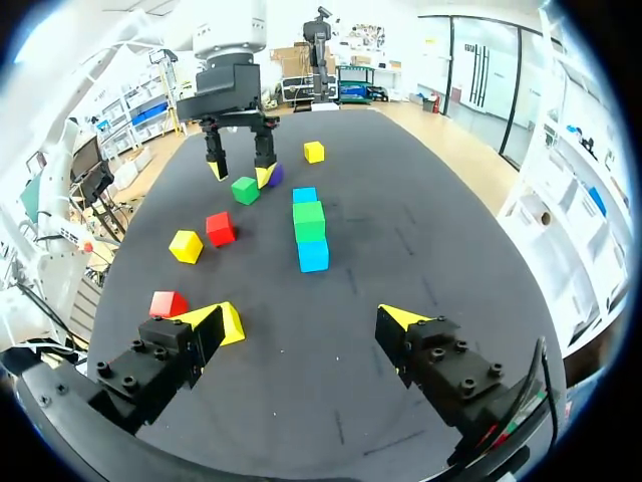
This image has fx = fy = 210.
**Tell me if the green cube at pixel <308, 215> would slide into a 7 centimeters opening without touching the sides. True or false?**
True

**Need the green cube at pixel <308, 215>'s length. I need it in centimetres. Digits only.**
4.0

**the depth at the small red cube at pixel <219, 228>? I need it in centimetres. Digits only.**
24.7

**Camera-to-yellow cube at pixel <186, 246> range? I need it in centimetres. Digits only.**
22.9

